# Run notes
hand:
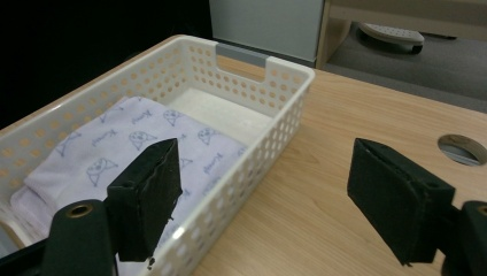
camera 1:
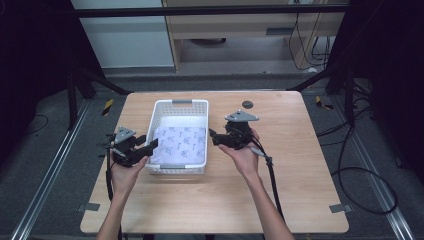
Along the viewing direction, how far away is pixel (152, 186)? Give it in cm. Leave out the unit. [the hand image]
7.2
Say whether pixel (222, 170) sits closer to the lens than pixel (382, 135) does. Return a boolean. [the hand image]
true
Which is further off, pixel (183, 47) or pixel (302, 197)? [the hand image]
pixel (183, 47)
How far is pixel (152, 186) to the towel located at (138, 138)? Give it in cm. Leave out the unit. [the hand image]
21.9
